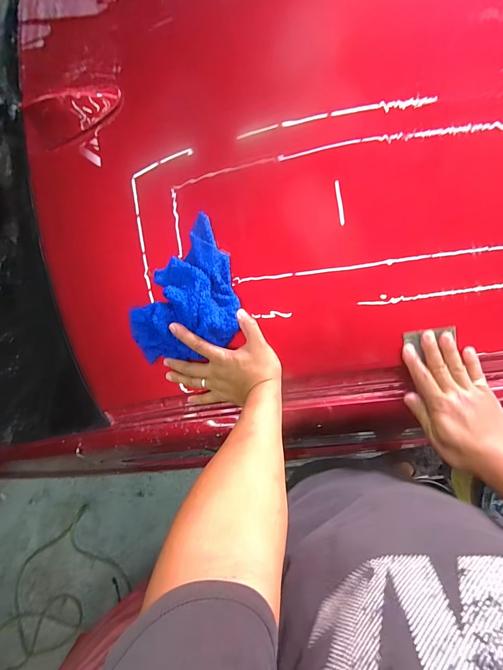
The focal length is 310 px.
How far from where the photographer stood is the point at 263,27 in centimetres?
62.3

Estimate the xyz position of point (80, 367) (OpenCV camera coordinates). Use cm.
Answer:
(-31.5, 5.9, 57.5)

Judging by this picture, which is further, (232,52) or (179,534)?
(232,52)

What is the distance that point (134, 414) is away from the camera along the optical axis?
1.860 ft

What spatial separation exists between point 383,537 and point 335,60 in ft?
2.969

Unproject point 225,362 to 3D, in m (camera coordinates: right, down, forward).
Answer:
(-0.037, 0.040, 0.450)

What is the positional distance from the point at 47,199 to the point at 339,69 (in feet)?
2.276

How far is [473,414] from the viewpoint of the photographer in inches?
15.63

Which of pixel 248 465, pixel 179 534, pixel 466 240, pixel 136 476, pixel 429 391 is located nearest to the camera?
pixel 179 534

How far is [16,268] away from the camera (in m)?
0.642

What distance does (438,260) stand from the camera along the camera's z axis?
5.156 feet

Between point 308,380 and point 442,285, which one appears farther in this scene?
point 442,285

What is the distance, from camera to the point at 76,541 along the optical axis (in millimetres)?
2114

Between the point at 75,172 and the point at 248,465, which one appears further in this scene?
the point at 75,172

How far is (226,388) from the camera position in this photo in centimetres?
46.0

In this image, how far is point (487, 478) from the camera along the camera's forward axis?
0.368m

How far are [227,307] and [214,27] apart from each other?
56.7 cm

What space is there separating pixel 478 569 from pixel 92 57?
0.831m

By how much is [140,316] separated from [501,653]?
0.489m

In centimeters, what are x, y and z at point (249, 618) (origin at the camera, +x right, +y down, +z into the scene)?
(-0.1, 17.7, 19.4)

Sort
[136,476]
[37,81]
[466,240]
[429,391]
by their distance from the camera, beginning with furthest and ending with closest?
[136,476] > [466,240] > [37,81] > [429,391]

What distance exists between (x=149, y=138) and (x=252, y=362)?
572 millimetres

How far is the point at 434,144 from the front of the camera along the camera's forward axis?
1.376 m
